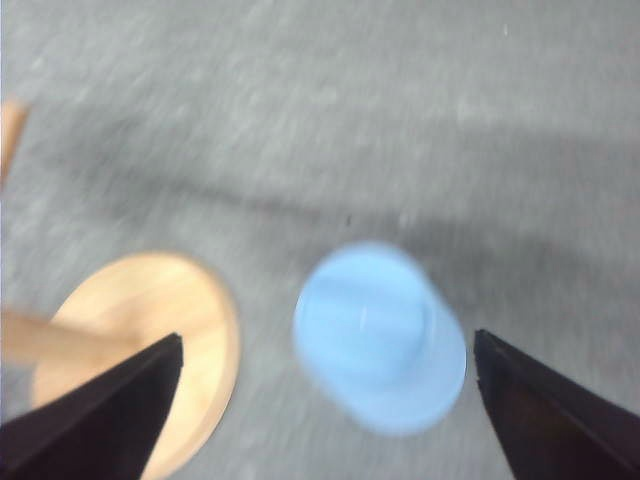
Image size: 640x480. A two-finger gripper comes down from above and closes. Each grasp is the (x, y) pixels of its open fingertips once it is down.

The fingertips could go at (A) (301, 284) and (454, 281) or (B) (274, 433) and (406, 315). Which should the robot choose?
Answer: A

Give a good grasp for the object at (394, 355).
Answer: [[309, 389], [439, 274]]

